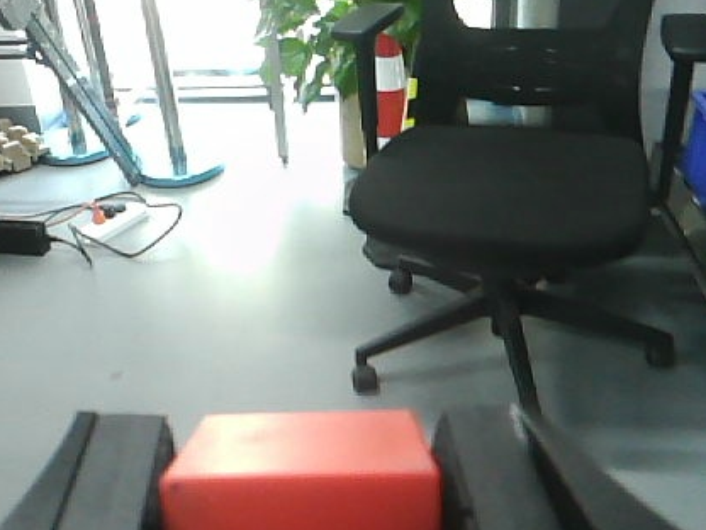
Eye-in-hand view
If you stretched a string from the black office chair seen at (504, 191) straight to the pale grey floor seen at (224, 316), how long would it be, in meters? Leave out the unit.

0.78

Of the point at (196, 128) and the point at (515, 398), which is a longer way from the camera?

point at (196, 128)

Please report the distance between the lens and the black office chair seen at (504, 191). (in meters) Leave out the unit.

1.38

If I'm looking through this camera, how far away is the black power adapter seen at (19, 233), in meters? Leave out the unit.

2.18

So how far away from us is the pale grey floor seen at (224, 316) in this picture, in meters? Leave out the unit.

1.89

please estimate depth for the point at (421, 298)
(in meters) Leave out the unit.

1.92

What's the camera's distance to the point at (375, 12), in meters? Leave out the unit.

1.53

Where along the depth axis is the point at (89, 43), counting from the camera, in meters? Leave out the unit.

2.40

